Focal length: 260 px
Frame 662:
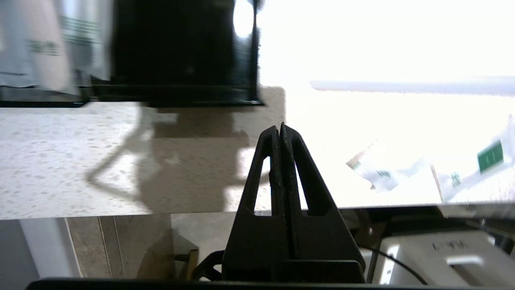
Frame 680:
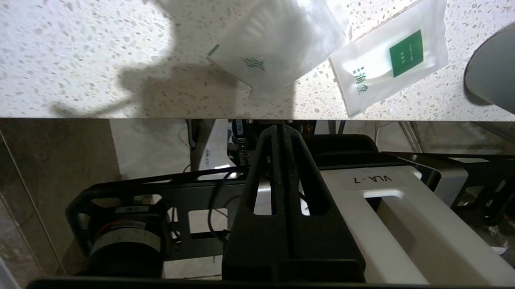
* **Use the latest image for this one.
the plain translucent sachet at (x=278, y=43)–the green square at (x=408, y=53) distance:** 11.1 cm.
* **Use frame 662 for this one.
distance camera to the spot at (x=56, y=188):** 24.5 cm.
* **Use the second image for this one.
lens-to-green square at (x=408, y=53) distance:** 21.4 cm.
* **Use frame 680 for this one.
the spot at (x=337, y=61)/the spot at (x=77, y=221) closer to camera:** The spot at (x=337, y=61).
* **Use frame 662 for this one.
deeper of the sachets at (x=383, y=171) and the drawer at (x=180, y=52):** The sachets.
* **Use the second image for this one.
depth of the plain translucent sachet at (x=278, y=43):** 18.7 cm.
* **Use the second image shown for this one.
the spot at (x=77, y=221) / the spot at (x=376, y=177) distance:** 41.1 cm.
